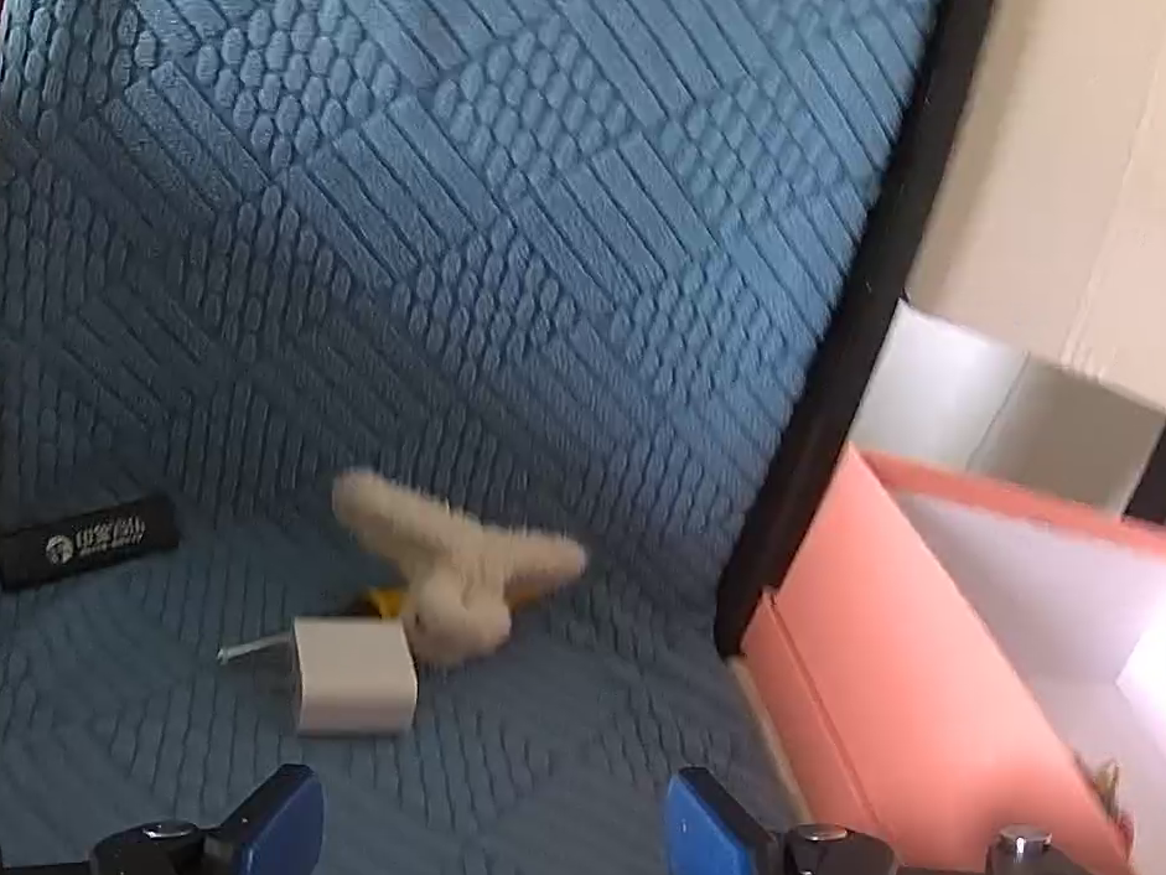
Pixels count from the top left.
In this image, the depth of the cream fuzzy toy is roughly 36 centimetres.
From the lens, the blue textured bedspread is about 32 centimetres away.
The true width of the small white cube is 4 centimetres.
From the viewpoint of this photo, the small white cube is 33 centimetres away.
